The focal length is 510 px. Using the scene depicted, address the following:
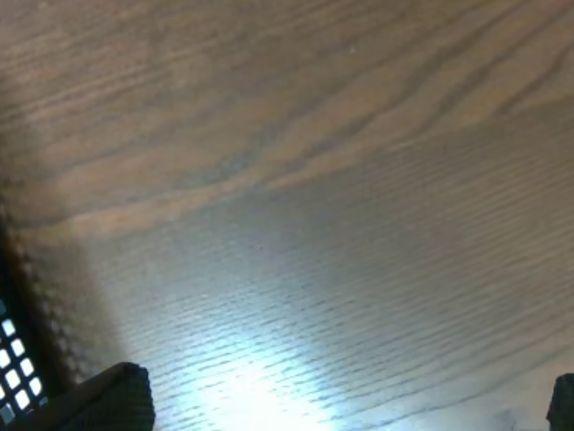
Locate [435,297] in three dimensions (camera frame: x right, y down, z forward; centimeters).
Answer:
(9.2, 5.0, 30.3)

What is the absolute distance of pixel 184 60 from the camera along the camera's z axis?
0.963 ft

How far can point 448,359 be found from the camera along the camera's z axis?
0.308 metres

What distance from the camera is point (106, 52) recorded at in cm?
29.6

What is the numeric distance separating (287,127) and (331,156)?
30mm

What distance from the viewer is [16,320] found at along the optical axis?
30.6cm

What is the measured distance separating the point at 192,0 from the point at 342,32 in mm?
84

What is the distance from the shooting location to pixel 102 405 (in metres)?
0.082

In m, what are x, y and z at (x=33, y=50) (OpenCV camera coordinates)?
(-0.139, -0.091, 0.299)

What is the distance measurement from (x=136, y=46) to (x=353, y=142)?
0.435 feet

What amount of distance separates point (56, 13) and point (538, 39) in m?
0.271

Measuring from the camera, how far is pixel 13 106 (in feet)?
0.998

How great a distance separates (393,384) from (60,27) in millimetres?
286

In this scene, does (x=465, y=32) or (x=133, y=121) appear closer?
(x=465, y=32)

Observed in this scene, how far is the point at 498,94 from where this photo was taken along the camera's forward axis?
0.928ft

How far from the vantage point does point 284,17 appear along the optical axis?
11.26 inches

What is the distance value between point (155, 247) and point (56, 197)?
0.063m

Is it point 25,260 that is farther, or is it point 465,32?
point 25,260

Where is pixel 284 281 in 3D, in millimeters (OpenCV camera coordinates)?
(-1, 40, 308)

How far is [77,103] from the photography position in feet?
0.989

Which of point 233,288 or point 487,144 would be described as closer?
point 487,144
